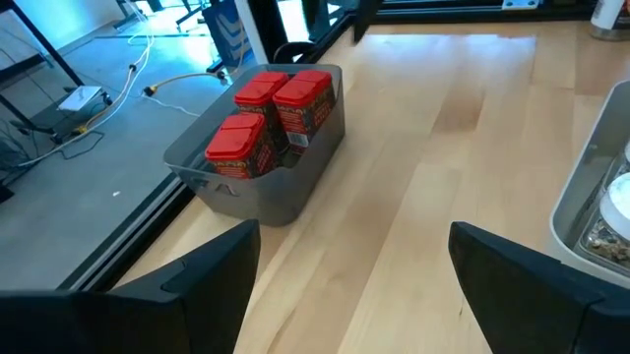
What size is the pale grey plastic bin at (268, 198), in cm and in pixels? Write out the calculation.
Physical span ≈ 21.4 cm
Edge pixels: (208, 206), (340, 74)
Apparent span = sqrt((340 - 208)^2 + (206 - 74)^2) = 187 px
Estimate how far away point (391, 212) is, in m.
0.319
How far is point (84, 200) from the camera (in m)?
1.910
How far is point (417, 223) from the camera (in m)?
0.305
